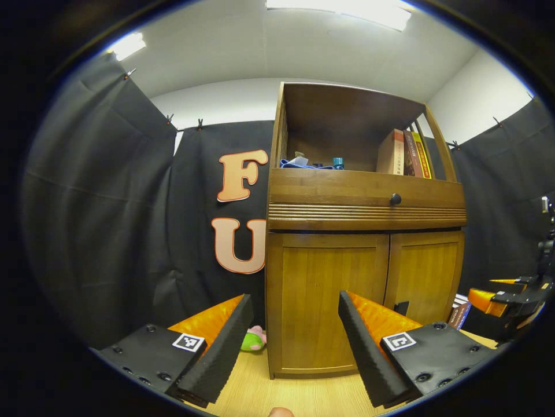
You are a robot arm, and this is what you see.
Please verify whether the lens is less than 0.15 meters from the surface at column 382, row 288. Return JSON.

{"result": false}

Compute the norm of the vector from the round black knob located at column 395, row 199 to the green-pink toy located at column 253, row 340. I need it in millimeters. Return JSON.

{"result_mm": 787}

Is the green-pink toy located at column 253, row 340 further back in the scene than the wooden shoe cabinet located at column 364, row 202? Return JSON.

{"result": true}

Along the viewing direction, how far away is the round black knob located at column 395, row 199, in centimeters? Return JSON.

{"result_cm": 35.1}

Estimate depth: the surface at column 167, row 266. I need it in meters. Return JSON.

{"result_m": 0.813}

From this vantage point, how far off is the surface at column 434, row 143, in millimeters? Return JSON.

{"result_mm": 837}

